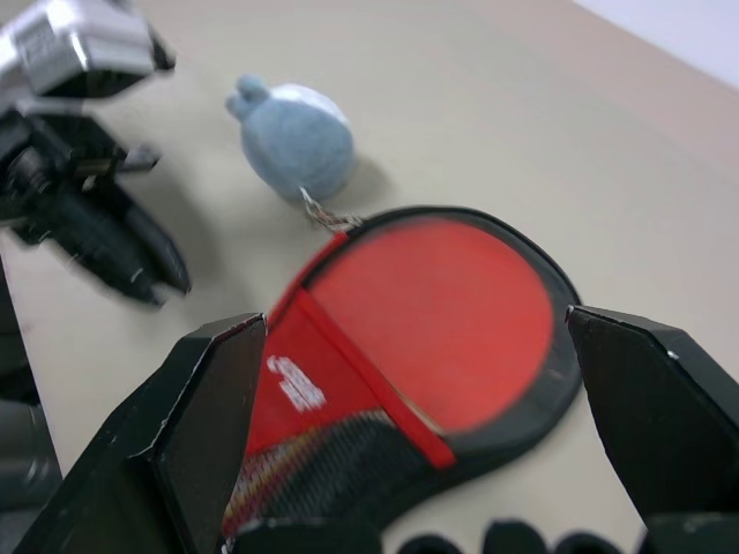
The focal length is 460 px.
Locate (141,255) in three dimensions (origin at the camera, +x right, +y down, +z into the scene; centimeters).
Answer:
(-11.3, -1.0, 23.0)

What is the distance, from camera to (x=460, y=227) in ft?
1.053

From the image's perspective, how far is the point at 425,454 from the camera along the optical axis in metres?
0.219

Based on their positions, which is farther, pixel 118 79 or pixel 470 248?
pixel 470 248

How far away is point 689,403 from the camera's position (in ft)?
0.213

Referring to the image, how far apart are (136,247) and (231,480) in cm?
18.2

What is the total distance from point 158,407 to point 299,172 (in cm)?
24.7

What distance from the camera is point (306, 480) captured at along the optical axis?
8.08 inches

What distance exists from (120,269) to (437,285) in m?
0.179

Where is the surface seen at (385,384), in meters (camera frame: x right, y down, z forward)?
(0.011, 0.057, 0.239)

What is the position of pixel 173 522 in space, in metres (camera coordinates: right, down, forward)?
(-0.026, 0.033, 0.061)

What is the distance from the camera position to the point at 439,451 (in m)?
0.221

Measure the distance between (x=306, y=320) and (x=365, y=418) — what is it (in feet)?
0.210

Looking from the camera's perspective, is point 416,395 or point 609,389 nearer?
point 609,389

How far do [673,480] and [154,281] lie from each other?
229mm

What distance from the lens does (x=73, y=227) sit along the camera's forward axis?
0.209 m

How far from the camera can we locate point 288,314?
256 millimetres

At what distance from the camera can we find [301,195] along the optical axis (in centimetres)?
30.6

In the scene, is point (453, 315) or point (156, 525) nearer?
point (156, 525)

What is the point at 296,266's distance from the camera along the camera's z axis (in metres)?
0.301

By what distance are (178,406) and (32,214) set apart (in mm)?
198

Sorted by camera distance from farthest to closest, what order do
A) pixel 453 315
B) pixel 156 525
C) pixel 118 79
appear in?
1. pixel 453 315
2. pixel 118 79
3. pixel 156 525

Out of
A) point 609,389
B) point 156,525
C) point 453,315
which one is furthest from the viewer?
point 453,315
